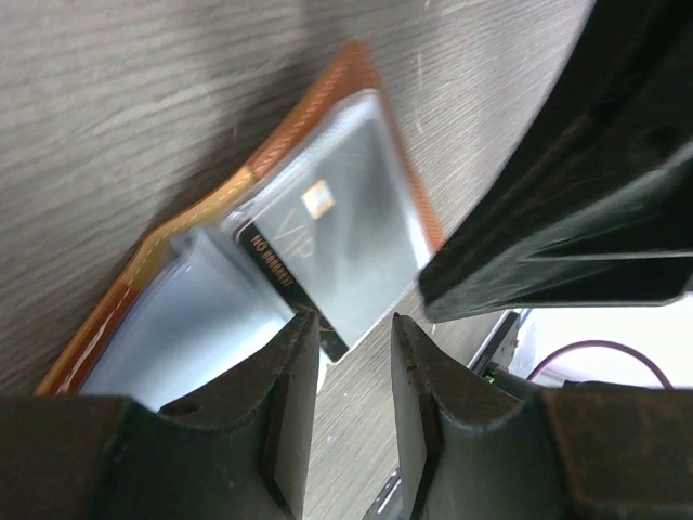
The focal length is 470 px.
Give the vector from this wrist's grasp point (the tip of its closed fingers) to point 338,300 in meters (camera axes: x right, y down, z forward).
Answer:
(-0.005, -0.004, 0.017)

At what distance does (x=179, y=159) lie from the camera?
121 millimetres

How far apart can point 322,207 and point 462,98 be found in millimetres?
142

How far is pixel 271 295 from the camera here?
0.14 meters

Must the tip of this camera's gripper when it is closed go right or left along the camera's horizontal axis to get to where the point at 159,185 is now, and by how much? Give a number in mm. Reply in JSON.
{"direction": "left", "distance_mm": 49}

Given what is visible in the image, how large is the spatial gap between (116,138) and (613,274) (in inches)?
5.74

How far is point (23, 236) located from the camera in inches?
3.80

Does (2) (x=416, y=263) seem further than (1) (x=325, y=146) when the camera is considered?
Yes

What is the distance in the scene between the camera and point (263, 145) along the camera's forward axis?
0.449 feet

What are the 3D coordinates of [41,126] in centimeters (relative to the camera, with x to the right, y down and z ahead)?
(-6.0, -2.6, 9.4)

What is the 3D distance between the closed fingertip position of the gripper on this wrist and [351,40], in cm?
9.3

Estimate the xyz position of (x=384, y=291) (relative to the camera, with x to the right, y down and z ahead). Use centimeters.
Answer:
(1.5, 1.3, 18.5)

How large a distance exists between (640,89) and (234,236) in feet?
0.34

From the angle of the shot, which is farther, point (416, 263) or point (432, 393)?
point (416, 263)

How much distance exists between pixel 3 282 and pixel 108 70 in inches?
1.92

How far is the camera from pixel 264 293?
14.2cm

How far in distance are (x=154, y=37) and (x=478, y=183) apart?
0.772 ft

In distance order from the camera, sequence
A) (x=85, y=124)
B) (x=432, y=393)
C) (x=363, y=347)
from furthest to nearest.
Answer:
(x=363, y=347) > (x=85, y=124) > (x=432, y=393)

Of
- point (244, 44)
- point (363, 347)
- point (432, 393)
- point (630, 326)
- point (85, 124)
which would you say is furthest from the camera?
point (630, 326)

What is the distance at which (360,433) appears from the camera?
0.26 meters

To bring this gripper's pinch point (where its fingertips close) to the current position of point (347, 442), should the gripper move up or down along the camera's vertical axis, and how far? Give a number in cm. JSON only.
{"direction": "down", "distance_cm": 8.1}

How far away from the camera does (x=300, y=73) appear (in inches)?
5.76

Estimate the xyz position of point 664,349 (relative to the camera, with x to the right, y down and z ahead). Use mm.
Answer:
(435, 122, 620)

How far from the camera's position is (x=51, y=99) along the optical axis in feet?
0.31

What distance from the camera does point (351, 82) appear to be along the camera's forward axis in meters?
0.16

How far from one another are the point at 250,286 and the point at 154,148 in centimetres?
4.5
